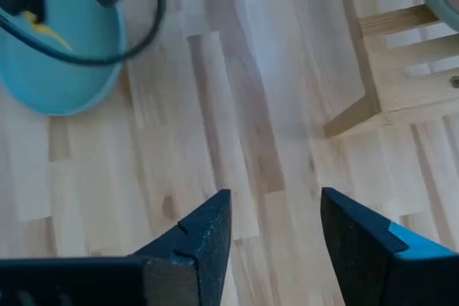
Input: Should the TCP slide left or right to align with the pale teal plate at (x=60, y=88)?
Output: The pale teal plate at (x=60, y=88)? left.
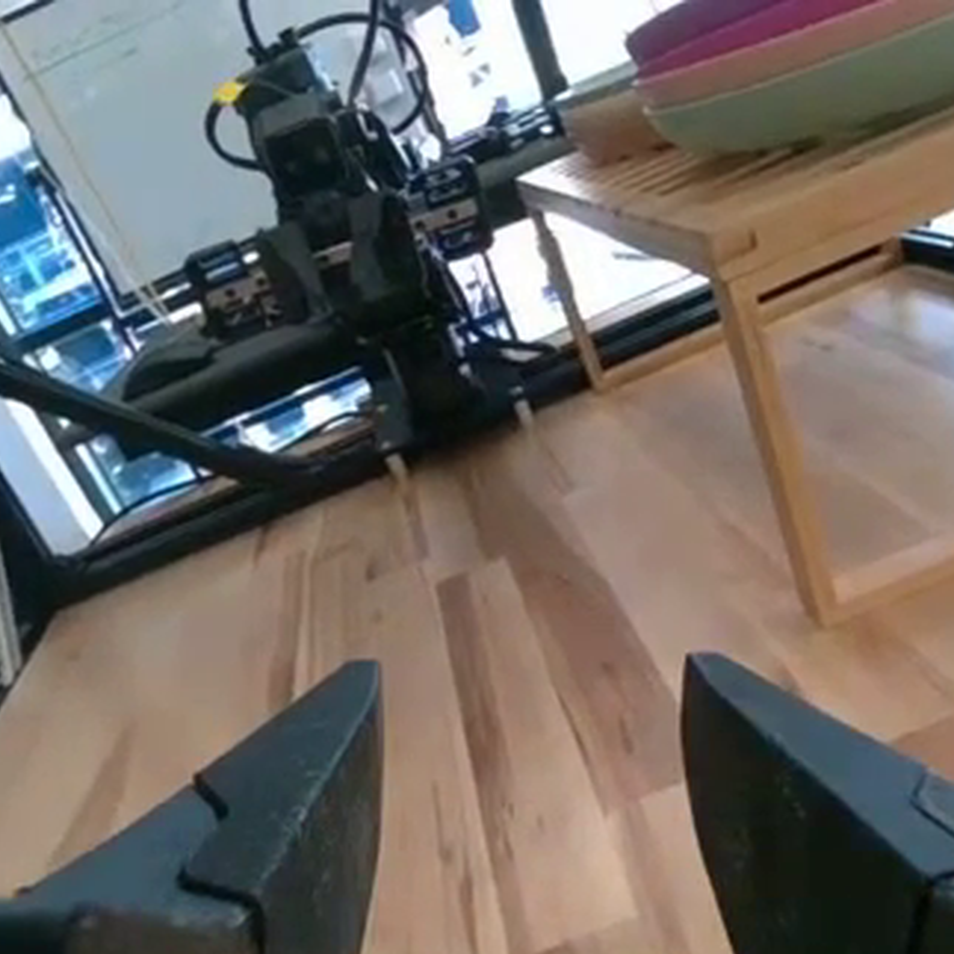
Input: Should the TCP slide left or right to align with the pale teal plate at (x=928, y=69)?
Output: The pale teal plate at (x=928, y=69)? right.
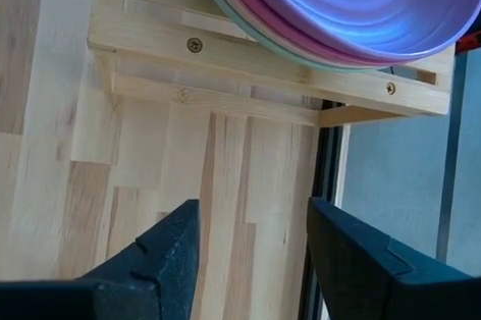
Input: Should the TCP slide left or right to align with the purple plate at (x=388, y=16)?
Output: The purple plate at (x=388, y=16)? right.
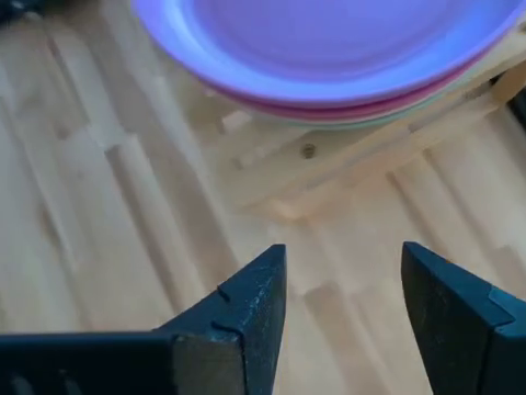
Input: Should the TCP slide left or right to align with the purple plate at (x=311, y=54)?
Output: The purple plate at (x=311, y=54)? left.
